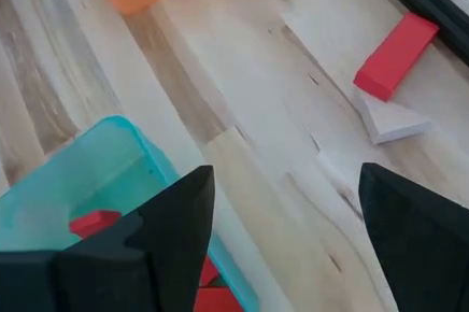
Judging by the picture, is the red block seen at x=381, y=74 right of the gripper or left of it? Answer: right
Moving forward 4.3 inches, would the gripper's fingertips go farther than the red block seen at x=381, y=74? Reply YES or NO. Answer: NO
Left or right: in which direction does the pale wood block seen at x=393, y=122 need to move to be horizontally centred, with the camera kept still? Answer: left
Which vertical direction in the frame gets the pale wood block seen at x=393, y=122 over to the red block seen at x=381, y=74? Answer: up
